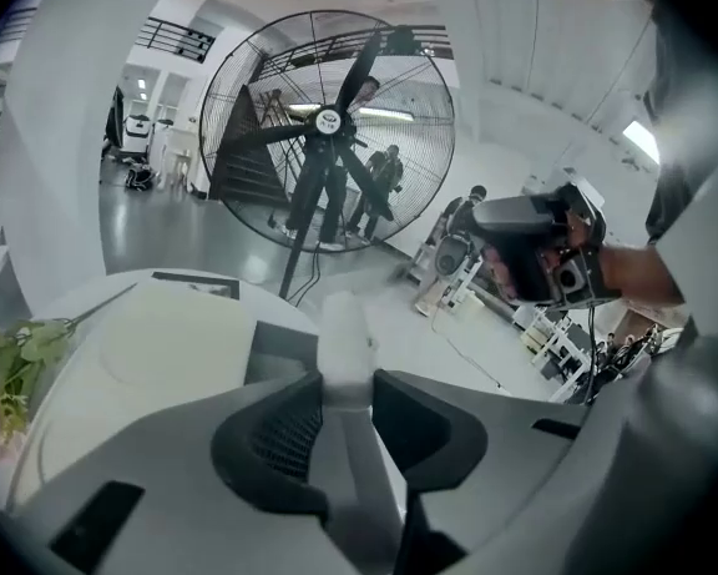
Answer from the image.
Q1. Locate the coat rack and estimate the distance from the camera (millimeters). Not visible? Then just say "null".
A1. null

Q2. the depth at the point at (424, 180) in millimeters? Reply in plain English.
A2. I'd say 535 millimeters.

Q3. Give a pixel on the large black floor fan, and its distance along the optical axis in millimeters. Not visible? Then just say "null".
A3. (328, 125), 373 millimeters

